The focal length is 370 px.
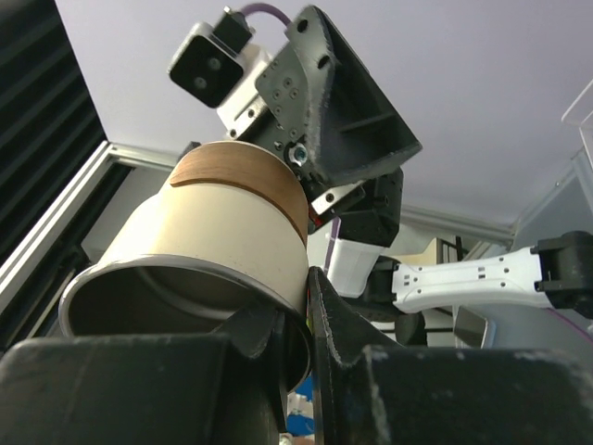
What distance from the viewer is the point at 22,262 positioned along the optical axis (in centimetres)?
62.4

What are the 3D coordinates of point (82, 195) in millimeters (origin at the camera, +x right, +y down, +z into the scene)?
(-455, -68, 740)

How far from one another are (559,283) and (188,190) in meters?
0.43

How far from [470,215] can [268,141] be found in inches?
26.16

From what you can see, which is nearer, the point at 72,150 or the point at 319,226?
the point at 319,226

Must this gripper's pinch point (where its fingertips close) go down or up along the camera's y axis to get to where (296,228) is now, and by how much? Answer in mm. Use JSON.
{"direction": "up", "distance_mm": 18}

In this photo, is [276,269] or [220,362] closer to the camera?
[220,362]

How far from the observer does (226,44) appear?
0.800 feet

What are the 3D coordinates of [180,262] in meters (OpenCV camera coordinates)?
(-0.032, 0.009, 0.094)

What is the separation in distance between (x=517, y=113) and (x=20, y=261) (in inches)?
34.38

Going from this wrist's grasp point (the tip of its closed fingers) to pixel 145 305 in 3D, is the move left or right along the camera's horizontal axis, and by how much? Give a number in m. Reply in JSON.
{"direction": "left", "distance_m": 0.060}

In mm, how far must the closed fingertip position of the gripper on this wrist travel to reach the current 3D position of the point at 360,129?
76

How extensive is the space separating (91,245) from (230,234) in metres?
2.85

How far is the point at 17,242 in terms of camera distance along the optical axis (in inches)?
81.69

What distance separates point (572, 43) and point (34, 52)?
94.79 inches

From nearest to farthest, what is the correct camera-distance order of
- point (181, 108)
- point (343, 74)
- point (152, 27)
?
point (343, 74) → point (152, 27) → point (181, 108)

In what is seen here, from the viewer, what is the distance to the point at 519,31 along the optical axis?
49.3cm

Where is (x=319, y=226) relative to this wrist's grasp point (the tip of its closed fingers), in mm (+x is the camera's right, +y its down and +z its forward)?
(11, -19, 88)

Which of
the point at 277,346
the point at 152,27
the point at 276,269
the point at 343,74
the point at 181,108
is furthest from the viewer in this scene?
the point at 181,108

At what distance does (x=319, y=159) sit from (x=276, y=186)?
0.76 inches

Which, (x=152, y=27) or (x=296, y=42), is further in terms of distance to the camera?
(x=152, y=27)

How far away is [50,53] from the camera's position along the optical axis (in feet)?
6.68

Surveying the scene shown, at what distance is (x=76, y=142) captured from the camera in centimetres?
243.1

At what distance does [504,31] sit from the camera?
0.49 metres

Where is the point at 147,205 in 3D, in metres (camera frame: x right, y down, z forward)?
(-0.051, -0.007, 0.118)

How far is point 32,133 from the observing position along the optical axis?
2.04 meters

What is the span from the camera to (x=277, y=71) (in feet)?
0.73
